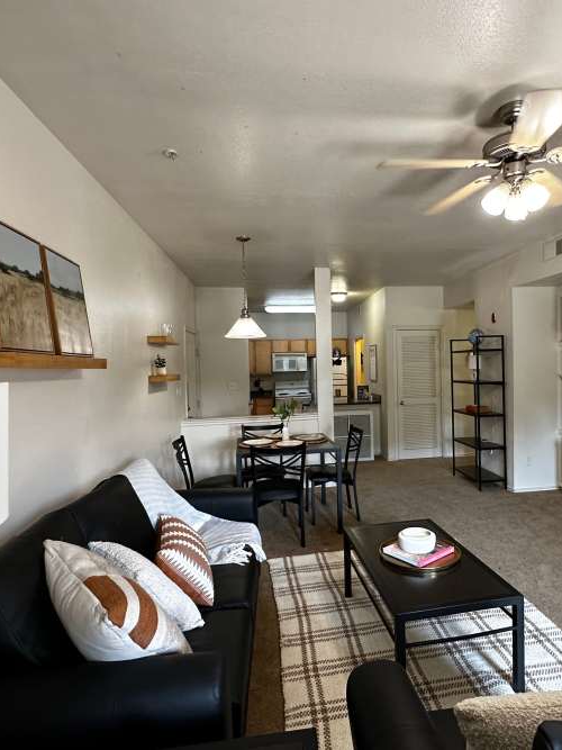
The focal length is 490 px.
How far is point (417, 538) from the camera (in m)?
2.332
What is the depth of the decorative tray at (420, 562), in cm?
224.8
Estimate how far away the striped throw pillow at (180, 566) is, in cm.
202.1
